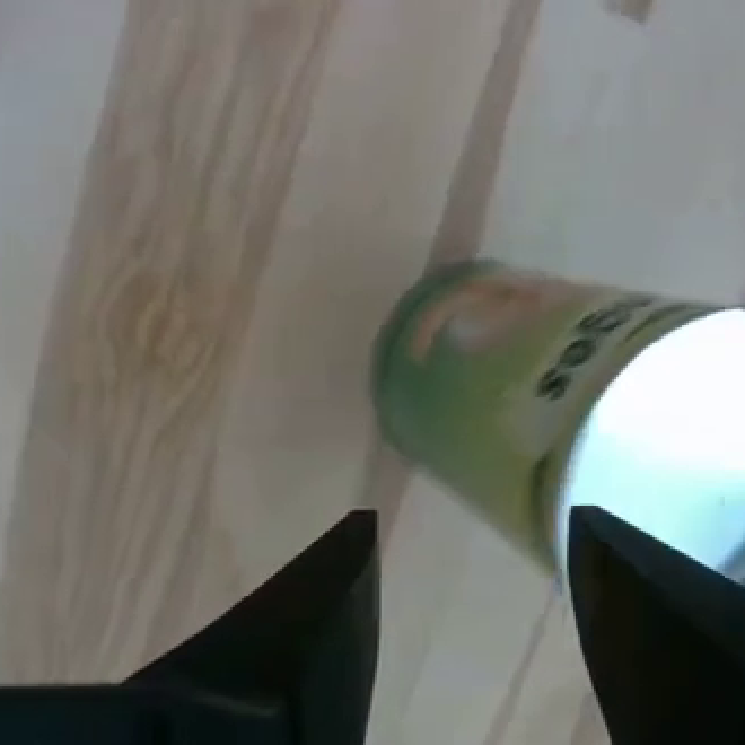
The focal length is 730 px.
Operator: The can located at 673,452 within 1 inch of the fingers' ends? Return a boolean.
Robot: false
